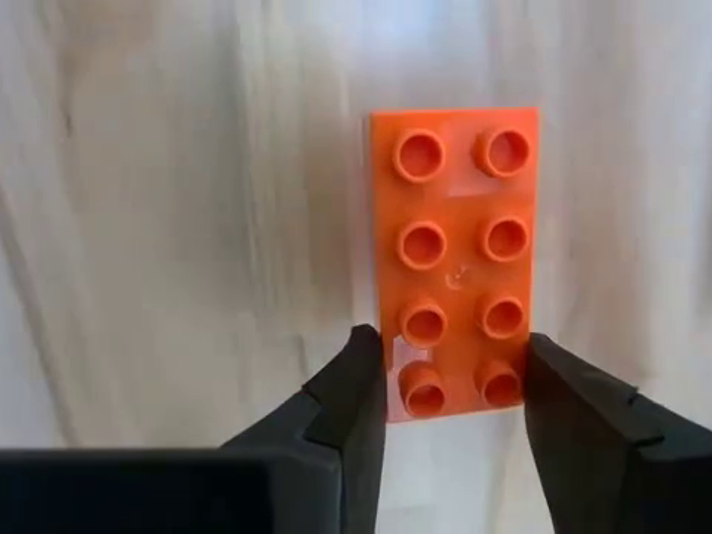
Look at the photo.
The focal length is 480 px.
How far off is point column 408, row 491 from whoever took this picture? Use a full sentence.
Judging by eye, point column 408, row 491 is 0.165 meters from the camera.
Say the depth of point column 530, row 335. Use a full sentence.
From where the picture was taken, point column 530, row 335 is about 0.097 meters away.
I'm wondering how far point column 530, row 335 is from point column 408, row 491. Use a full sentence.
The Euclidean distance from point column 408, row 491 to point column 530, row 335 measures 0.095 meters.
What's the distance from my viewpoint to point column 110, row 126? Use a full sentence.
The distance from the camera to point column 110, row 126 is 0.128 meters.
